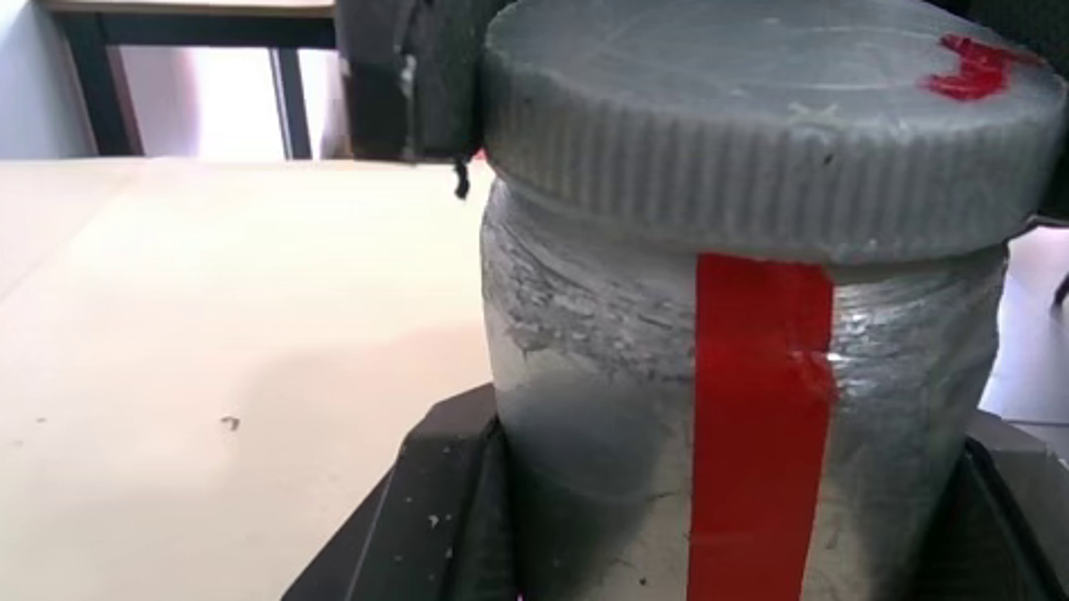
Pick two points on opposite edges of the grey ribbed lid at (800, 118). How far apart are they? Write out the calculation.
Actual size ≈ 4.2 cm
Edge pixels: (484, 84), (1059, 147)
Size in the image = √((1059 - 484)² + (147 - 84)²) = 578 px
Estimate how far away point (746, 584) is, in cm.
7.0
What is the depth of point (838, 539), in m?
0.070
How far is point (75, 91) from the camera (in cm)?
105.0
